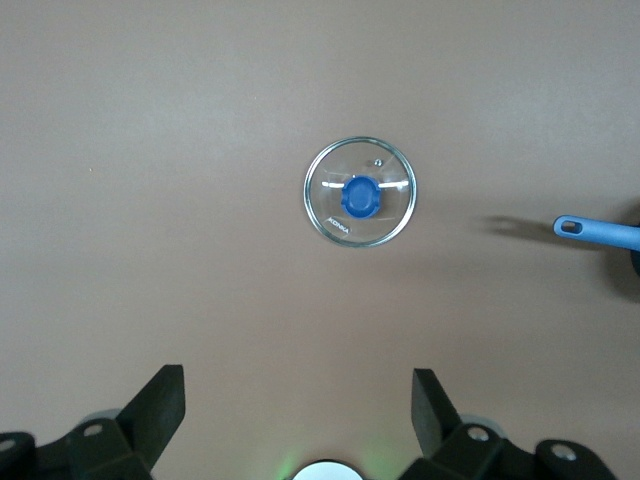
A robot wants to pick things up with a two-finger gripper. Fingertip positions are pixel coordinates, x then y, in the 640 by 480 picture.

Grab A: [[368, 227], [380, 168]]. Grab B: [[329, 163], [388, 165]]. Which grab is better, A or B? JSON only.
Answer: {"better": "A", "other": "slips"}

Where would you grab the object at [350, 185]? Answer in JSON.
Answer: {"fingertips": [[336, 208], [383, 181]]}

